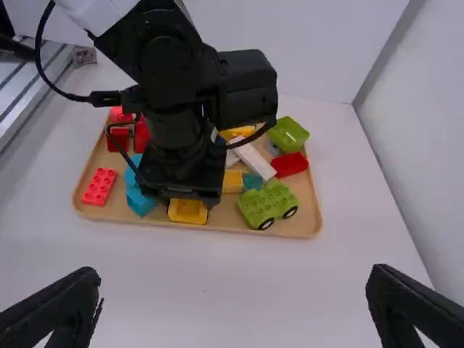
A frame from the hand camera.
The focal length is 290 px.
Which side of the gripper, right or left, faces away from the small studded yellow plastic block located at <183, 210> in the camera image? right
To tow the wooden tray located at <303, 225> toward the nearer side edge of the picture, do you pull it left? no
